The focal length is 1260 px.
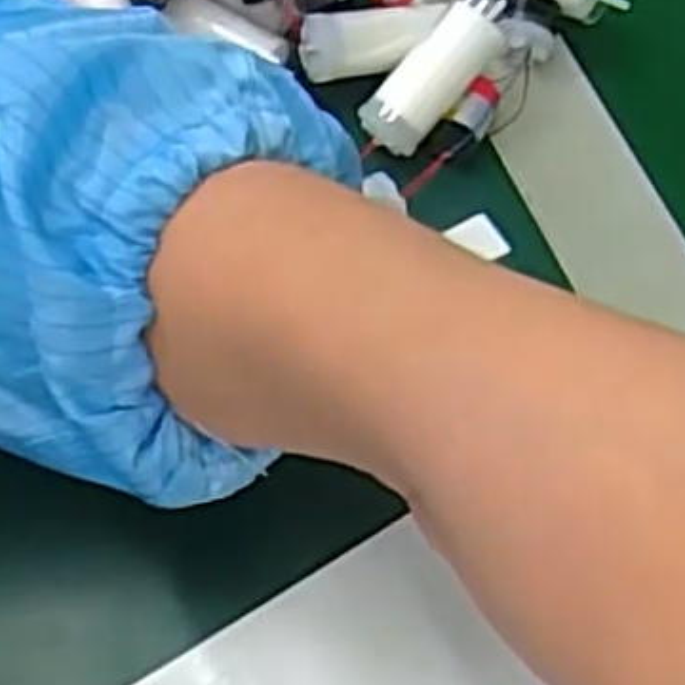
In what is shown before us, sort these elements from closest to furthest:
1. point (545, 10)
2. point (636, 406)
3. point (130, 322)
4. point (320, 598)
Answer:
point (636, 406), point (130, 322), point (320, 598), point (545, 10)

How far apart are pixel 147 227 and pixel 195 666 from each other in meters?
0.136

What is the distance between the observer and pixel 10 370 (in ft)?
0.865

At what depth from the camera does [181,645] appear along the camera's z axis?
328 millimetres

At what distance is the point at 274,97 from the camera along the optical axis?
0.859ft

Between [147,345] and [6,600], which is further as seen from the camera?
[6,600]

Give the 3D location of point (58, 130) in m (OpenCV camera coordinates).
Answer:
(-0.052, -0.039, 0.229)

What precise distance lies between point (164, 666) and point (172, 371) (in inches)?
4.30

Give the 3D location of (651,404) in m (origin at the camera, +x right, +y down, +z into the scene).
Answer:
(0.048, 0.009, 0.194)

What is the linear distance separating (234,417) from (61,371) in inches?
1.40

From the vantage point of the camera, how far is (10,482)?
13.37 inches

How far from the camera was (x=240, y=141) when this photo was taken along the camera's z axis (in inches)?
9.56

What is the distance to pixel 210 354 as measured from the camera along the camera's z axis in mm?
233

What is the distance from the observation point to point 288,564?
33.5 centimetres

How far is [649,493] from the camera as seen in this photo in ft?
0.613

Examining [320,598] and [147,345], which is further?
[320,598]

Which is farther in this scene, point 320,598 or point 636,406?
point 320,598

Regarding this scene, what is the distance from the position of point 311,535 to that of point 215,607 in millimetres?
30

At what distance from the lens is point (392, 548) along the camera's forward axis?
33.2cm

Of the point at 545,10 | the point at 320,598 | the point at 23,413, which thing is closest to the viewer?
the point at 23,413

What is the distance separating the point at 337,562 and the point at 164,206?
0.133 metres

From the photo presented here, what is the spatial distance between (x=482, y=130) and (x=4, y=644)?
203 millimetres

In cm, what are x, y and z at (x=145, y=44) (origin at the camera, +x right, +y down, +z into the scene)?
(-3.7, -5.6, 23.6)
